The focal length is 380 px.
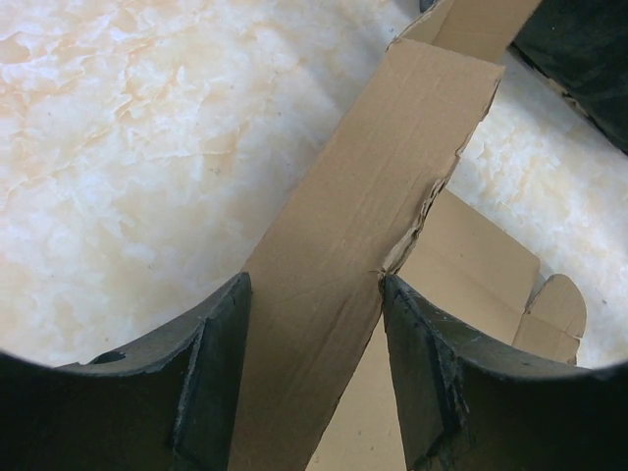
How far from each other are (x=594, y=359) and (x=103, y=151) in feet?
1.728

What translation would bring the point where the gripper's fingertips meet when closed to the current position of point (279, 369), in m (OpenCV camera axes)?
(-0.016, 0.030, -0.009)

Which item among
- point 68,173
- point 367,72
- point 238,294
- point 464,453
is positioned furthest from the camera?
point 367,72

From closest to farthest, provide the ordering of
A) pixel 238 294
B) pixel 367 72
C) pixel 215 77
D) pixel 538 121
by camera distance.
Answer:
pixel 238 294
pixel 215 77
pixel 367 72
pixel 538 121

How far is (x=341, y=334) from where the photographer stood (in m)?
0.143

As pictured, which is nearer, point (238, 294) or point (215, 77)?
point (238, 294)

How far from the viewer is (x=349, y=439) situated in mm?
320

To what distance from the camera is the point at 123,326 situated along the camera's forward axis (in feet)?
0.977

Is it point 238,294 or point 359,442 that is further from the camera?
point 359,442

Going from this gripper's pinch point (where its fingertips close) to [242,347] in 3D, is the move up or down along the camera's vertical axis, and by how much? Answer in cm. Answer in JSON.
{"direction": "down", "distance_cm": 1.9}

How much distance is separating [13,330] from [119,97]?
0.207 meters

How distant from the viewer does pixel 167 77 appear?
1.166 ft

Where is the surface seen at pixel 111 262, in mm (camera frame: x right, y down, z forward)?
(-167, 21, 306)

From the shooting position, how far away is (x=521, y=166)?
0.444 meters

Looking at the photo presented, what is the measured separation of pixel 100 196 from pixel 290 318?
0.249m

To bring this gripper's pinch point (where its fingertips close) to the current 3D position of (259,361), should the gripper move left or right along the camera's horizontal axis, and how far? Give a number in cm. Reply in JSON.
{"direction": "left", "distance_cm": 2.3}

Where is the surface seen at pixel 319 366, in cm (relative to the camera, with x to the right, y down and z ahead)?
(0.0, 4.7, 13.9)

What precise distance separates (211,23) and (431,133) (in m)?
0.310

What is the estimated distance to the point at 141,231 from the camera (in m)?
0.318

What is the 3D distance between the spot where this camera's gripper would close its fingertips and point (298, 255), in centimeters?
1.6

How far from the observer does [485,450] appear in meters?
0.064

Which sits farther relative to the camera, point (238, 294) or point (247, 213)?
point (247, 213)

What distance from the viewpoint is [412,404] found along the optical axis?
105 millimetres

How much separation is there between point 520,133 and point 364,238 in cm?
39.2

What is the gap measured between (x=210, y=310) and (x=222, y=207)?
24.4cm

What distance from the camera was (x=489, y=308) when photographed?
0.382 metres

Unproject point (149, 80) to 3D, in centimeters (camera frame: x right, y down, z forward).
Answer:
(-15.6, -14.3, 35.0)
